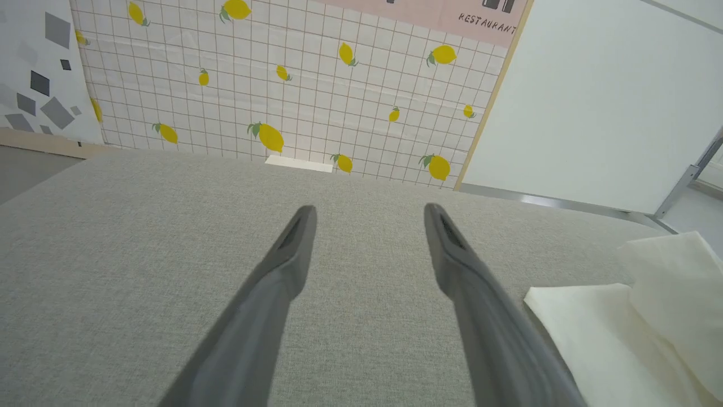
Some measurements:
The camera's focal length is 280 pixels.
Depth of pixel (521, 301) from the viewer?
Estimated at 279 millimeters.
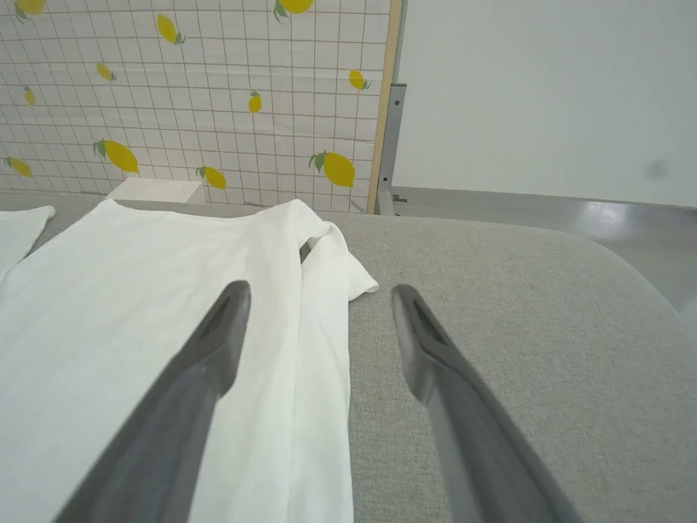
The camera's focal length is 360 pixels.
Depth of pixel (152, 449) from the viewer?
Estimated at 55 millimeters.
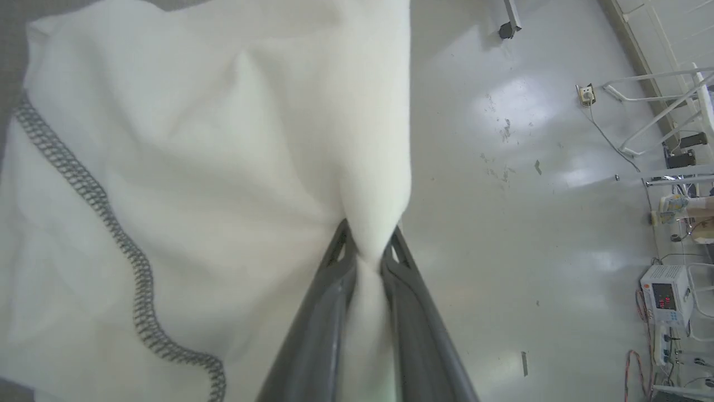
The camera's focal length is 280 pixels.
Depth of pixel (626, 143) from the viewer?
Estimated at 1491 millimeters.
